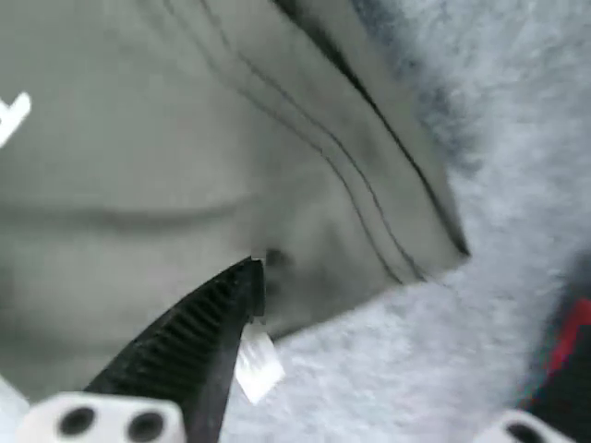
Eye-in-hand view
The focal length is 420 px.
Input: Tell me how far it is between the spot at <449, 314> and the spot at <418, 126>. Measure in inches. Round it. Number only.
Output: 3
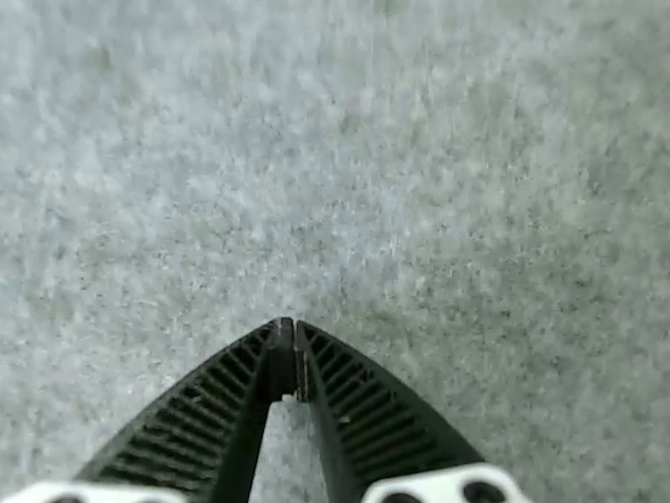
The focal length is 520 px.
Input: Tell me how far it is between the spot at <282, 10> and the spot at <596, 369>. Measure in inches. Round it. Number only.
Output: 5
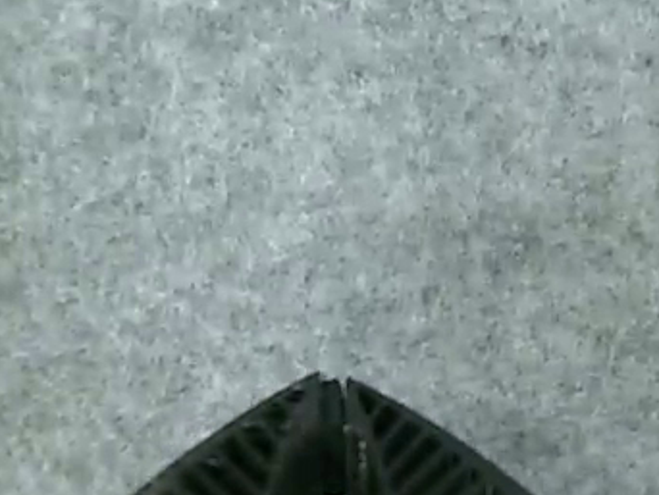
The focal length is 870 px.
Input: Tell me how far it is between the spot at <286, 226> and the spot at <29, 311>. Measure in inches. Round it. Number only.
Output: 2
